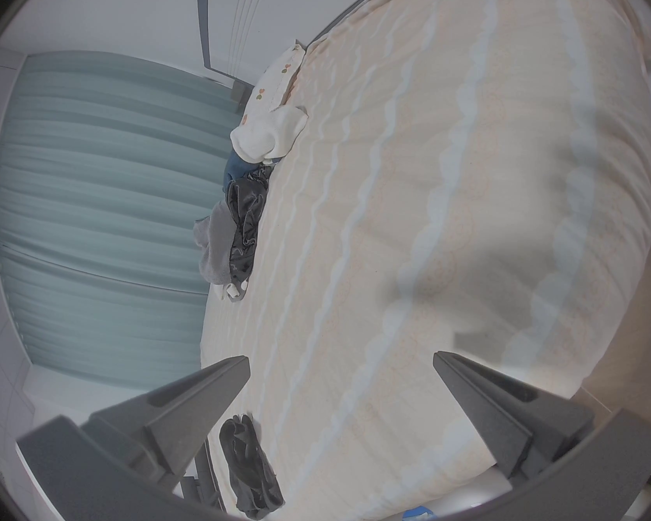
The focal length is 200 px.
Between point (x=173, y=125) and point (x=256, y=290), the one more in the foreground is point (x=256, y=290).
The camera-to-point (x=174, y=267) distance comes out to 148.9 centimeters.
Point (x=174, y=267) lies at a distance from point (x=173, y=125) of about 110.9 centimeters.
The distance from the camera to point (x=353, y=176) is 19.3 centimeters.
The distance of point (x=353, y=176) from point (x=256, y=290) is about 29.7 centimeters.
